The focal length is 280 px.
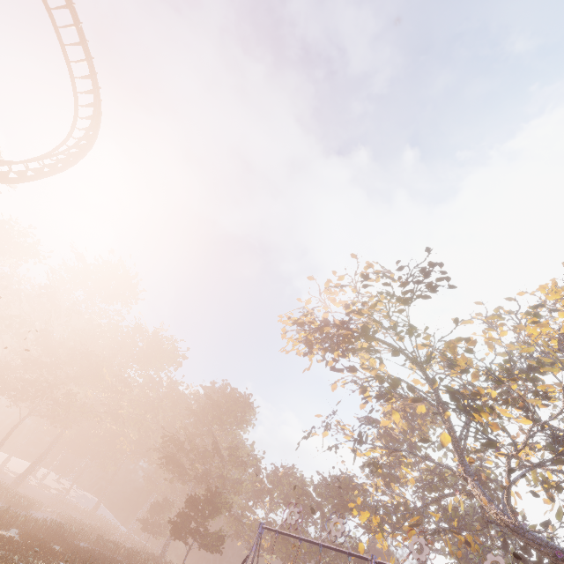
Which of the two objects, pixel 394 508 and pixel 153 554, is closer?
pixel 394 508

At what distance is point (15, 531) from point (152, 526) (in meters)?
33.1

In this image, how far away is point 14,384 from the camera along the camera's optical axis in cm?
4478

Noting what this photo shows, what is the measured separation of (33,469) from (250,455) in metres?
37.6

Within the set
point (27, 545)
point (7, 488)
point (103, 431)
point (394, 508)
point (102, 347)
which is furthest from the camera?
point (103, 431)

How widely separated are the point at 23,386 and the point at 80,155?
139 ft

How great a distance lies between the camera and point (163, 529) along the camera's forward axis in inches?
1916

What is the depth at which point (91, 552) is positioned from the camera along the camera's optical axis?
2655 cm

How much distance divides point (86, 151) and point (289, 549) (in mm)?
55765

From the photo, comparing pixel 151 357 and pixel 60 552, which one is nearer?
pixel 60 552

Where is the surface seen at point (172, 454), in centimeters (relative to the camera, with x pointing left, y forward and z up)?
(1742, 4478, -2736)

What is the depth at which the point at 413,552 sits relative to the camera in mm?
10898

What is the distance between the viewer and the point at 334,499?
44.7 metres

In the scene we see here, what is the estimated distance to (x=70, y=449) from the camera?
224 ft

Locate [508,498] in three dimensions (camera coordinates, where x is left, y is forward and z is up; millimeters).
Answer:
(-14170, 17609, -13510)

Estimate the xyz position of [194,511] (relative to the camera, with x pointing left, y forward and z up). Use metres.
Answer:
(10.35, 33.28, -27.09)

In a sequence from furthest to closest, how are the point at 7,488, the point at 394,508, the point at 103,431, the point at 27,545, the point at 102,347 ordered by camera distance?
the point at 103,431 → the point at 102,347 → the point at 7,488 → the point at 394,508 → the point at 27,545

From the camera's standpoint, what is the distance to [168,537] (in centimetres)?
4391

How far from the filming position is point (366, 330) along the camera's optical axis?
23.2 metres

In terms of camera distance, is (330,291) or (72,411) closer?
(330,291)

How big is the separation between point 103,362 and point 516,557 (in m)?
59.3

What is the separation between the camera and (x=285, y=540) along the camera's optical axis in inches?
1563

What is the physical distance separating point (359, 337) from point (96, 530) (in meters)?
53.4
